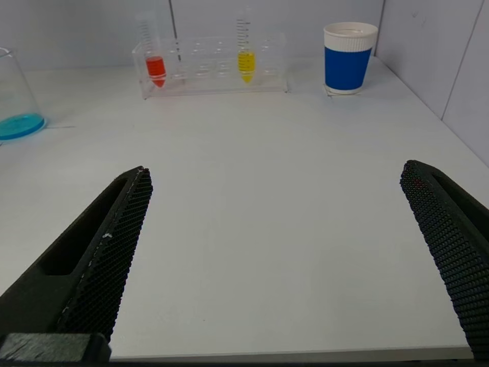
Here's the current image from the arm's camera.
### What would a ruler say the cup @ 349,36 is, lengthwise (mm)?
About 110 mm.

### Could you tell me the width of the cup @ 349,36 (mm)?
About 64 mm.

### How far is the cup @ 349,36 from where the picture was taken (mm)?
About 458 mm.

